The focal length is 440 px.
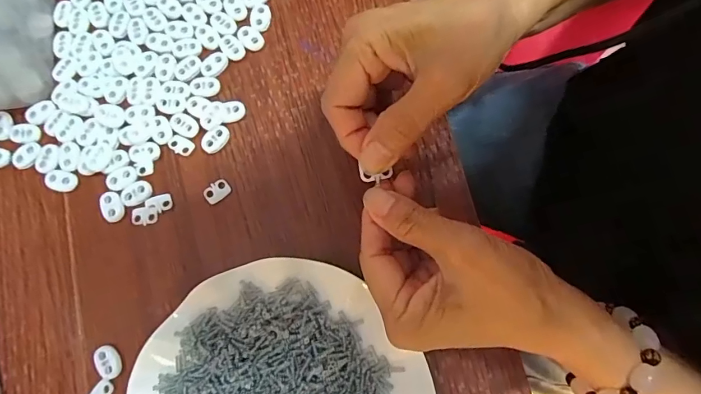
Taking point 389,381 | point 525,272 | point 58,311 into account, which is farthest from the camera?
point 58,311

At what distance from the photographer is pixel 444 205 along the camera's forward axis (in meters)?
0.343

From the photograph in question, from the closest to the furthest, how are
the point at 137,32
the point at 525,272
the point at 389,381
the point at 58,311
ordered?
the point at 525,272 → the point at 389,381 → the point at 58,311 → the point at 137,32

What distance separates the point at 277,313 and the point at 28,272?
0.646 feet

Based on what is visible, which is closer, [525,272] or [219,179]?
[525,272]

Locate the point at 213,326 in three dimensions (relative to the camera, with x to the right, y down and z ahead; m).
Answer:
(-0.089, 0.084, 0.287)

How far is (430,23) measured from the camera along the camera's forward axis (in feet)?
0.708

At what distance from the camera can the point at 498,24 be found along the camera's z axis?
0.711ft

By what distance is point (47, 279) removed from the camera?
323 mm

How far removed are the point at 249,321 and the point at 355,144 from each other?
137 millimetres

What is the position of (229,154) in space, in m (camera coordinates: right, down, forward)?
(-0.091, -0.032, 0.330)

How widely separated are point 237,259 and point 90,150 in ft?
0.457

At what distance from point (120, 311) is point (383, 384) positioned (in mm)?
189

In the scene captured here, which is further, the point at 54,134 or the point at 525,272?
the point at 54,134

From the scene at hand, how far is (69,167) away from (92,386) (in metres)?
0.157

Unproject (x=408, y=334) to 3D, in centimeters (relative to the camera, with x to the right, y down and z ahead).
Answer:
(2.9, 6.7, 21.6)

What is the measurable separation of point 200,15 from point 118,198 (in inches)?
6.06

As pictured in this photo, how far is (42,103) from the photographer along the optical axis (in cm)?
33.7

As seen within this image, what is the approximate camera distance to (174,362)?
0.286m

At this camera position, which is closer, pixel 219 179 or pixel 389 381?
pixel 389 381

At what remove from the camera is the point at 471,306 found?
8.03 inches

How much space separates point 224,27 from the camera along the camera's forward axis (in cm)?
34.3

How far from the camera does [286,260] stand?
11.34 inches
